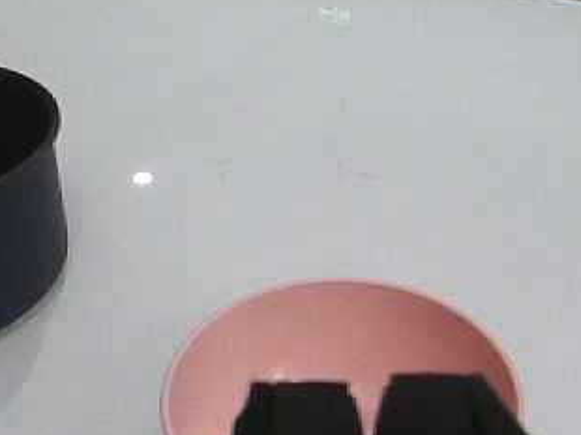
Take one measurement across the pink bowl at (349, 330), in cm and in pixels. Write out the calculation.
Real span ≈ 13.3 cm
Edges: (161, 405), (483, 331)
Span in pixels = √((483 - 161)² + (405 - 331)²) = 330 px
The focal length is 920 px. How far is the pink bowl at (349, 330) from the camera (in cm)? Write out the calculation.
Depth = focal length · real span / span in pixels = 920 · 13.3 / 330 = 37.1 cm
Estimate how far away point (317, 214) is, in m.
0.551
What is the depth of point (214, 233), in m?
0.530
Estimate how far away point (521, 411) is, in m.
0.352
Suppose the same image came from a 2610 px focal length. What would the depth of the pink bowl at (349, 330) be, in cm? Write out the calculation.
Depth = focal length · real span / span in pixels = 2610 · 13.3 / 330 = 105.2 cm
